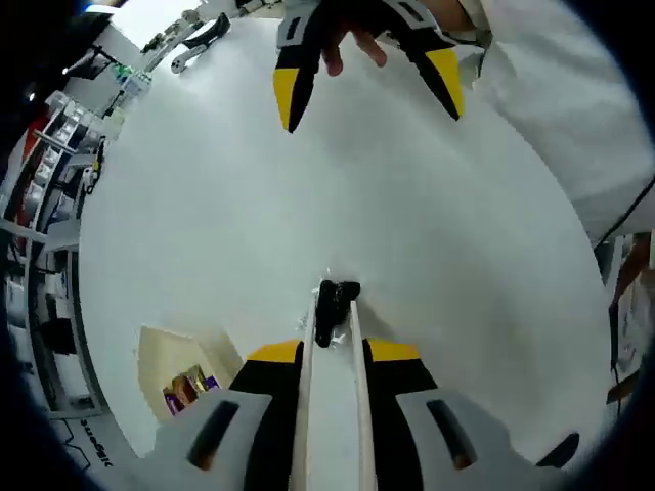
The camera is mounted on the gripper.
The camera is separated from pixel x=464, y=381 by 121 millimeters.
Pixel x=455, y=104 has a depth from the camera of 95 millimeters.
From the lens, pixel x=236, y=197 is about 196 millimeters away.
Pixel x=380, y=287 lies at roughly 151 millimeters from the camera.
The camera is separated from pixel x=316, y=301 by 158 millimeters.
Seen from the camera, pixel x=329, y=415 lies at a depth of 139 millimeters.
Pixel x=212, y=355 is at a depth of 154 millimeters.
